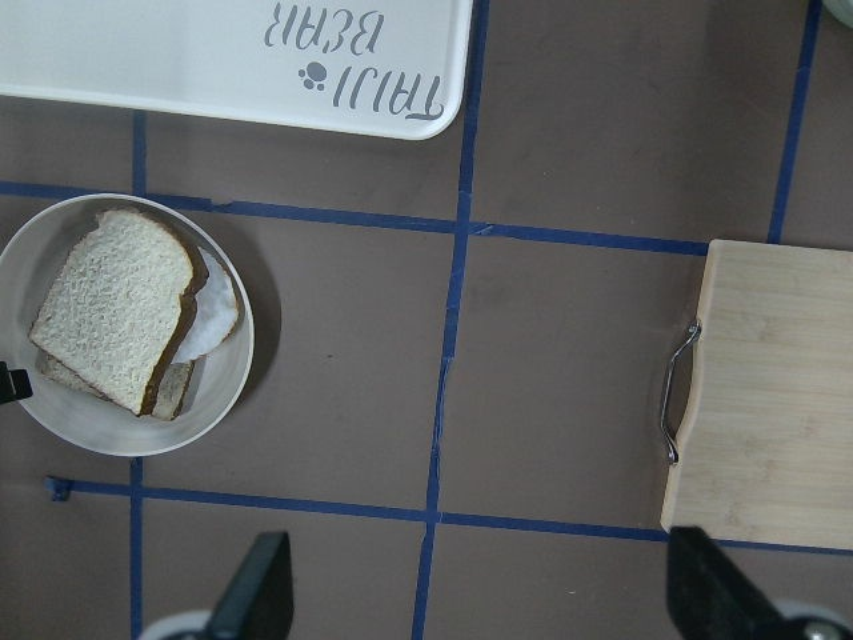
### lateral/vertical alignment correction for the bread located at (116, 314)
left 234 millimetres and up 31 millimetres

### Approach-axis distance from fingertips to the bread located at (116, 314), please.
around 282 millimetres

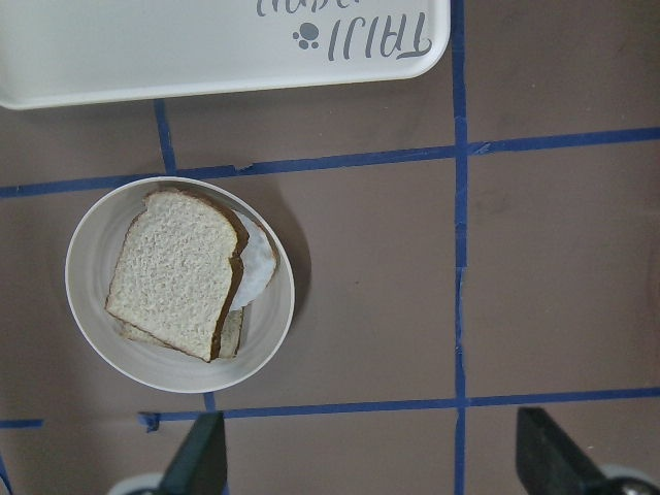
### lateral/vertical alignment correction for the bread located at (177, 277)
left 138 millimetres and up 8 millimetres

### Approach-axis distance from fingertips to the bread located at (177, 277), please.
around 231 millimetres

